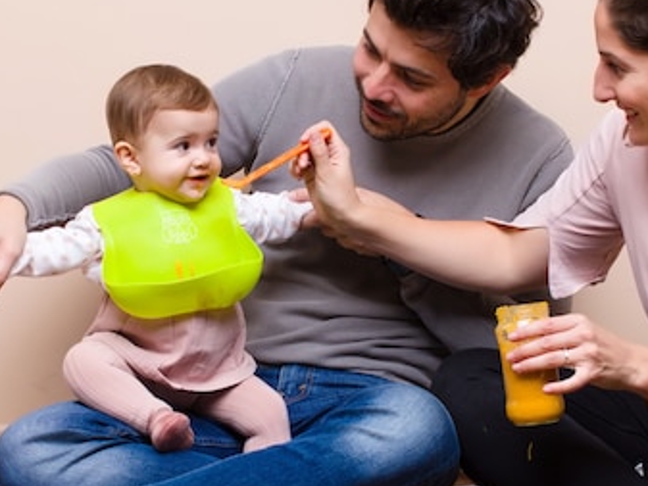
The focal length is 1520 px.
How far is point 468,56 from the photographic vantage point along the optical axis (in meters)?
2.24

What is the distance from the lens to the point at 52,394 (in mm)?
2847

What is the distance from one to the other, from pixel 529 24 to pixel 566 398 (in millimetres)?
581

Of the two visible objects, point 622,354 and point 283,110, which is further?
point 283,110

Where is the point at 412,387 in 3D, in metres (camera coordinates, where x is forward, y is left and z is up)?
(2.30, -0.13, -0.22)

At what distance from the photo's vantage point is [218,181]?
91.7 inches

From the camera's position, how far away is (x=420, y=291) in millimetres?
2445

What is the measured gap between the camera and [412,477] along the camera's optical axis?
217 centimetres

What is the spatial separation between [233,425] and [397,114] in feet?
1.76

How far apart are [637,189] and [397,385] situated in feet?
1.54

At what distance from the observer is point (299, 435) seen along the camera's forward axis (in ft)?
7.75

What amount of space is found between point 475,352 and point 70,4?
96cm

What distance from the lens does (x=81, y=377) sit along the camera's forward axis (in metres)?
2.25

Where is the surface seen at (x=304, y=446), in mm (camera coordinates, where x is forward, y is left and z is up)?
(2164, 27, -290)

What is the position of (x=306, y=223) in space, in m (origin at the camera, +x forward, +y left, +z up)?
(2.38, 0.03, 0.03)

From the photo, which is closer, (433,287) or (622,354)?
(622,354)

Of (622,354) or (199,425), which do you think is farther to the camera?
(199,425)

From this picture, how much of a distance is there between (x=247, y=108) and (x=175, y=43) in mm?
313

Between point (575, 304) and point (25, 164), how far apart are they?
104cm

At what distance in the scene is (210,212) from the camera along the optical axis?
2288 mm

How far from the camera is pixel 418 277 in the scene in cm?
244
